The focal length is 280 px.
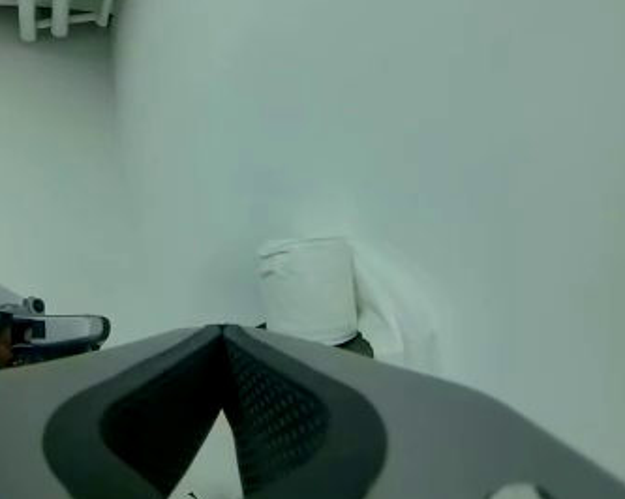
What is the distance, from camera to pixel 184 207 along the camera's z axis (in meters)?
0.643

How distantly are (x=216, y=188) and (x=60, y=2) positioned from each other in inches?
54.57

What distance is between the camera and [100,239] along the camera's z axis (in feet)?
3.292

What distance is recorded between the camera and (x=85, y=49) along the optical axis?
984mm

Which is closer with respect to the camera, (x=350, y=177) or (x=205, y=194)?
(x=350, y=177)

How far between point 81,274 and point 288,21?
1.192 metres

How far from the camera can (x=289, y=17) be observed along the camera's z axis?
310mm

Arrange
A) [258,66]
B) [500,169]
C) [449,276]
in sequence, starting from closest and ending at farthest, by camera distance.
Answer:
[500,169] → [449,276] → [258,66]

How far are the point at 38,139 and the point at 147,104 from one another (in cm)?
69.1

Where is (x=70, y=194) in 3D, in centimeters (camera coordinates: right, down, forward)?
(-103.4, -20.1, 92.5)

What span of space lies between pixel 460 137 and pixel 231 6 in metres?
0.452

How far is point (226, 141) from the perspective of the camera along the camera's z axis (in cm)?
46.9

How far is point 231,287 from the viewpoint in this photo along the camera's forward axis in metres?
0.544

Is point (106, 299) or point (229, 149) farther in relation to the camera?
point (106, 299)

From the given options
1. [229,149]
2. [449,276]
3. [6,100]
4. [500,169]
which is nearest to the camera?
[500,169]

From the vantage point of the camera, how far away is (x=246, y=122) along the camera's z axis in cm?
42.0

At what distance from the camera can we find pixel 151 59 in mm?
674

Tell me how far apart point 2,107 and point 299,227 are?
152.6 centimetres

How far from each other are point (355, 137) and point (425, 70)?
10.0cm

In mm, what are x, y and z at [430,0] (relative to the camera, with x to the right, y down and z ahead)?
(126, -219, 204)

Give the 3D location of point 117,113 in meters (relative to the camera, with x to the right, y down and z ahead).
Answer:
(-0.938, -0.648, 1.057)

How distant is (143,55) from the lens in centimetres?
71.6

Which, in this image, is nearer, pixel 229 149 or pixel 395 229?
pixel 395 229
